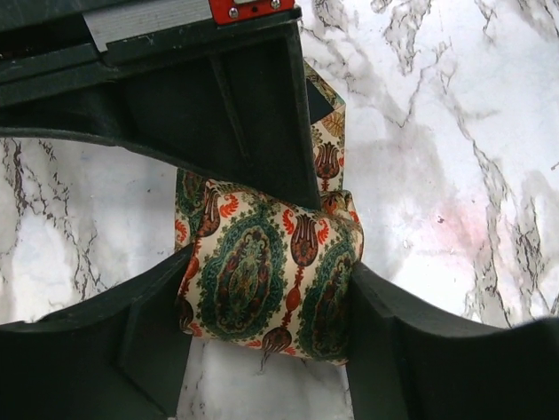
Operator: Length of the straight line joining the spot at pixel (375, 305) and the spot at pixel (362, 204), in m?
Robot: 0.09 m
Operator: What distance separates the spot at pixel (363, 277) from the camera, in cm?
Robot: 11 cm
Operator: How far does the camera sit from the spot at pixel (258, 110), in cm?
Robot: 11 cm
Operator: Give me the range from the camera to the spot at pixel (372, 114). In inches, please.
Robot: 7 in
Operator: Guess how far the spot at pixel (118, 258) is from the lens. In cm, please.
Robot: 15 cm
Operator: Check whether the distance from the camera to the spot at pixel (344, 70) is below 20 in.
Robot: yes
